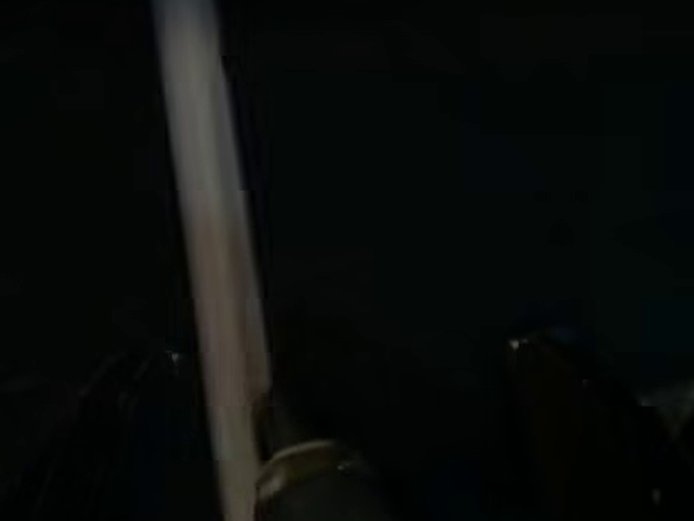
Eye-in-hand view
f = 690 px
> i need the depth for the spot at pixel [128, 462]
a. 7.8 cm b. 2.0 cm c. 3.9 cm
a.
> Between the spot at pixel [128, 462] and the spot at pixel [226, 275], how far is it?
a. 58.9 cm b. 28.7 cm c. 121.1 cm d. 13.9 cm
a.
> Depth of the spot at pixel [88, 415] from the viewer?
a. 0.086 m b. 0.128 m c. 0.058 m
a.
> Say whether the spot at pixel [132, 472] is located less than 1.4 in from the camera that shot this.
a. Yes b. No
b.
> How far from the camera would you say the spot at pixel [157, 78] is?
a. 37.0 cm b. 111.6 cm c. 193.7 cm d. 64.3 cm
d.
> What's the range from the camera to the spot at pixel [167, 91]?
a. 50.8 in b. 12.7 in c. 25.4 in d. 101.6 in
c.
